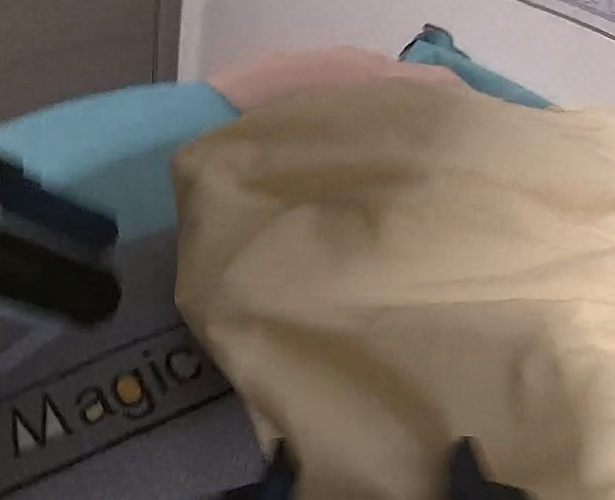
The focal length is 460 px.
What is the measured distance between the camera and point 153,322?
15.3 cm

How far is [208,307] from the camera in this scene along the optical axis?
122 millimetres

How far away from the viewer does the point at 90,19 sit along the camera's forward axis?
3.219 feet

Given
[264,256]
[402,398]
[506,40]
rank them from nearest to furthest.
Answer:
[402,398] → [264,256] → [506,40]

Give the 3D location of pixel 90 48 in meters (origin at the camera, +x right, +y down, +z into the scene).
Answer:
(-0.573, -0.549, 1.031)

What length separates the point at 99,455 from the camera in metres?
0.112

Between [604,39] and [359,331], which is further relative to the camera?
[604,39]

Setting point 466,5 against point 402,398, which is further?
point 466,5

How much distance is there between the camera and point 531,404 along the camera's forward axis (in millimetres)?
100

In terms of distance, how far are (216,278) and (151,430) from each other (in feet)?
0.158

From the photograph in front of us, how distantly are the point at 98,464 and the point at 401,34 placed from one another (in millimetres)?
569

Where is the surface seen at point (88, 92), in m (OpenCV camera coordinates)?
(-0.602, -0.453, 1.112)

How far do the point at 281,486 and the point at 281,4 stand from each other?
870mm

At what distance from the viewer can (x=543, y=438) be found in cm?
9.4

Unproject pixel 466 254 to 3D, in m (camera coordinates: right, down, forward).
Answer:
(0.045, 0.001, 0.127)

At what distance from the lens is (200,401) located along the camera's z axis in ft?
0.436

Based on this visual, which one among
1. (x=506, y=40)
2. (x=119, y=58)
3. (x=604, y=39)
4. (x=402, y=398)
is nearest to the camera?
(x=402, y=398)

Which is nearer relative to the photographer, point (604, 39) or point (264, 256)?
point (264, 256)

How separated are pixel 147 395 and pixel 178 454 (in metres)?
0.022

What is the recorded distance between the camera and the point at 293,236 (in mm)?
135

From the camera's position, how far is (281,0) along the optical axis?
0.775 metres

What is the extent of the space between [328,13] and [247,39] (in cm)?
31.5

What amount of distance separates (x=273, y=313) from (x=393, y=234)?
0.143 feet
